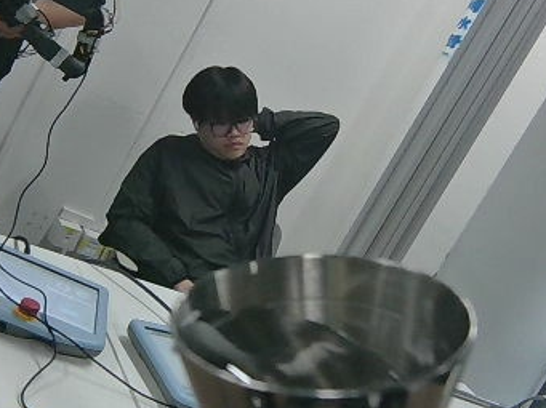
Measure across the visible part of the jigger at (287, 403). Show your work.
Actual size ≈ 7.0 cm
Edge pixels: (200, 403), (449, 403)
Size in pixels = 449 − 200 = 249 px
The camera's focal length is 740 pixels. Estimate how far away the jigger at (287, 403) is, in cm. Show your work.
Distance from the camera = focal length × actual size / size in pixels = 740 × 7.0 / 249 = 20.8 cm
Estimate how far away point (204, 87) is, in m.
2.053
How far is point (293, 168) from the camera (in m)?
2.235
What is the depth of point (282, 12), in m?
2.773
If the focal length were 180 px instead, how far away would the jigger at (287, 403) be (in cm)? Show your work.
Distance from the camera = focal length × actual size / size in pixels = 180 × 7.0 / 249 = 5.1 cm
